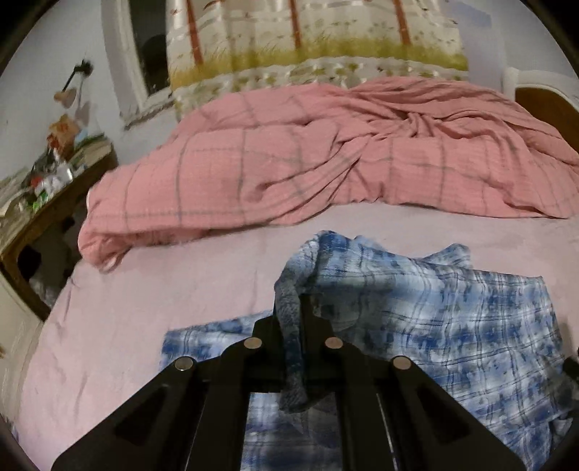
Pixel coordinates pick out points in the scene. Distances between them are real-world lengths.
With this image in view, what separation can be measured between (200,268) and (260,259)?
111mm

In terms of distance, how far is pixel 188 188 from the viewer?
1.141ft

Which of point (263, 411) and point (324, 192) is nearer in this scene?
point (263, 411)

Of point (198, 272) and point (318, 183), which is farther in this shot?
point (318, 183)

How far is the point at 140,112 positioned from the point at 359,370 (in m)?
1.39

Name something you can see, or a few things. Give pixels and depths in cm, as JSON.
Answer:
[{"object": "duvet", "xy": [326, 152], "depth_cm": 41.7}, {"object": "bed", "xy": [152, 319], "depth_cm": 29.5}, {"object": "plaid shirt", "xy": [452, 326], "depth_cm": 14.7}]

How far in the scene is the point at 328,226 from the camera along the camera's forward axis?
0.39 meters

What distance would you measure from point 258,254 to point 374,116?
46.7 centimetres

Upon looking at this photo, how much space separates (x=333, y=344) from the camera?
0.07 metres

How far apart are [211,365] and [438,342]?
181mm

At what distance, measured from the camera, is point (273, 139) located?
402 mm

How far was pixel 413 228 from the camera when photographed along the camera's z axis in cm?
34.7

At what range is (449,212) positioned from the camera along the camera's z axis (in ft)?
1.15

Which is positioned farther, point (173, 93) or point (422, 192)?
point (173, 93)

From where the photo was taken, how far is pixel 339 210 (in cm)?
42.3

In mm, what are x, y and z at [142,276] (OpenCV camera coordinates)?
(-293, 69, 377)

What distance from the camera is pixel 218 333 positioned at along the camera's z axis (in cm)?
24.5

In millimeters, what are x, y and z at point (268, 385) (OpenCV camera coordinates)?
(-6, 46, 62)
